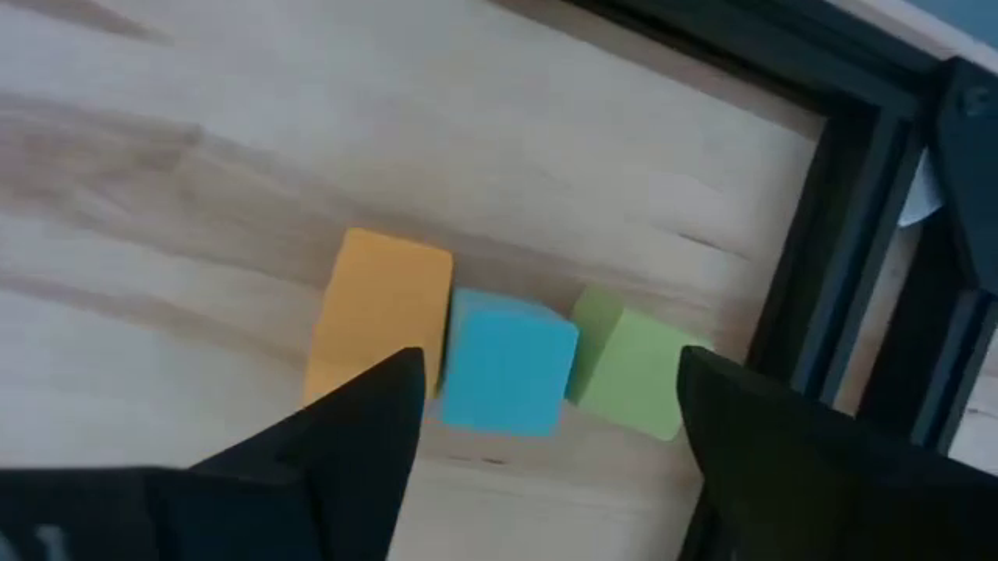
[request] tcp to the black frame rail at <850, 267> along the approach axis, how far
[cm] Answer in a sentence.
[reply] Looking down the gripper's axis, the fingertips are behind the black frame rail at <850, 267> by 4.8cm.
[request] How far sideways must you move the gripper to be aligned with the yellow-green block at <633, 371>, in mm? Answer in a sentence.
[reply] The lateral move that lines the hand up with the yellow-green block at <633, 371> is 21mm to the right.
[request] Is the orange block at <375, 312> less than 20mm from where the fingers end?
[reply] No
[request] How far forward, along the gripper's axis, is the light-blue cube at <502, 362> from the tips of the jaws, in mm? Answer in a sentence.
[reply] Along where the gripper points, the separation between its tips and the light-blue cube at <502, 362> is 8mm.
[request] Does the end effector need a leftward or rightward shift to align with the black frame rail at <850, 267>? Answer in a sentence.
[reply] To line up with the black frame rail at <850, 267>, the gripper must shift right.
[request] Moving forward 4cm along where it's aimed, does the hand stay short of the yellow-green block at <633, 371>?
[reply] No
